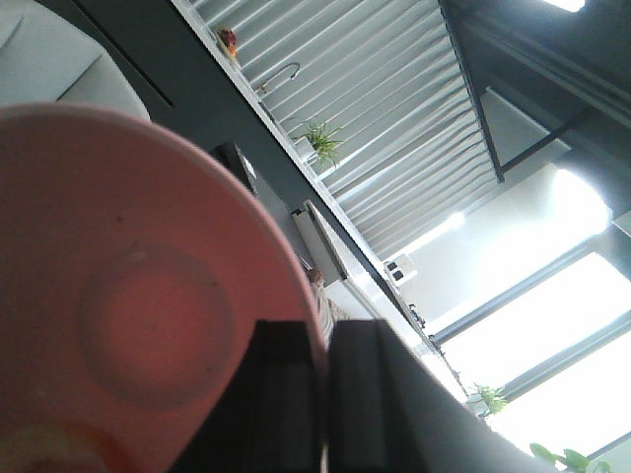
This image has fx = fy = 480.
Less than 23 cm from the camera: is that where the point at 73,142 is?
Yep.
What's the depth to the point at 81,254, in centimetres?
17.0
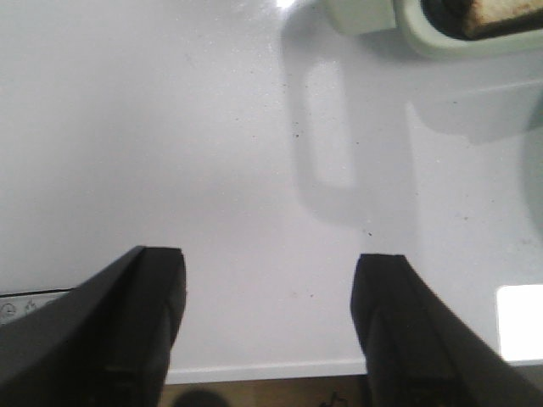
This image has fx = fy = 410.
Less than 4 cm from the camera: is that where the point at 376,298 is?
Nope.
What's the depth to the point at 259,141, in centimetres?
31.1
